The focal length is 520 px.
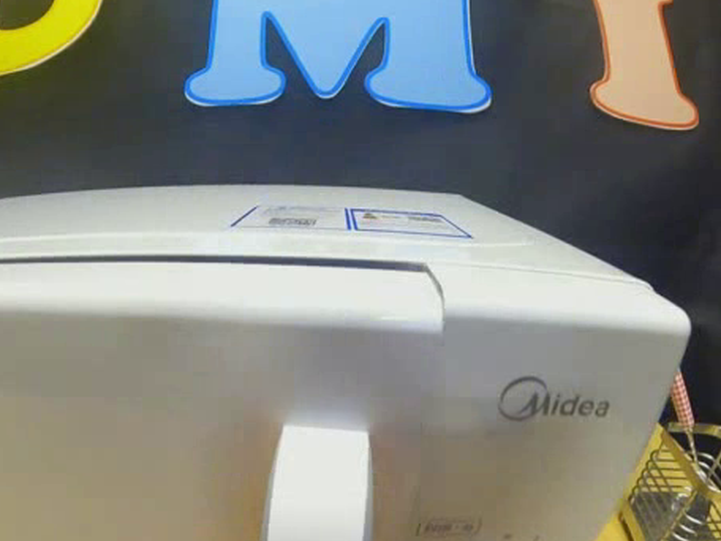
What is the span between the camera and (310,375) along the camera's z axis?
107mm

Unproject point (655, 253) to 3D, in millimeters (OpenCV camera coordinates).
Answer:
(364, -43, 572)

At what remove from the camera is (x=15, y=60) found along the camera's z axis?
49.7 cm

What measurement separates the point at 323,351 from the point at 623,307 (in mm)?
72

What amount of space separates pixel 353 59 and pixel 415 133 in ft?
0.394

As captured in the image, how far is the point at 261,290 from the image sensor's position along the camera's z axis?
0.107 meters

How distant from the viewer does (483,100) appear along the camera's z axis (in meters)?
0.559

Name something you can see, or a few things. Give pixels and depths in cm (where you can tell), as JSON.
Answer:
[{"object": "white microwave", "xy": [547, 344], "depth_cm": 11.0}, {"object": "wire basket", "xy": [694, 497]}]

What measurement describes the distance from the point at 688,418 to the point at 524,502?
10.48 inches

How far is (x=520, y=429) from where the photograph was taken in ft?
0.377

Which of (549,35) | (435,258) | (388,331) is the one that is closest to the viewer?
(388,331)

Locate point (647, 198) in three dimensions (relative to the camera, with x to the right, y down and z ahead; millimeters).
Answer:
(348, -119, 563)

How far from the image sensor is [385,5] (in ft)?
1.743

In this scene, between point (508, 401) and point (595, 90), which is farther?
point (595, 90)

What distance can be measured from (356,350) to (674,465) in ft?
1.144

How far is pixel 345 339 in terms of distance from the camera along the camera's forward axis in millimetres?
105

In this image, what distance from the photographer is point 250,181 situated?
566 mm

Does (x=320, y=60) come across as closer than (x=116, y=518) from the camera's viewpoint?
No
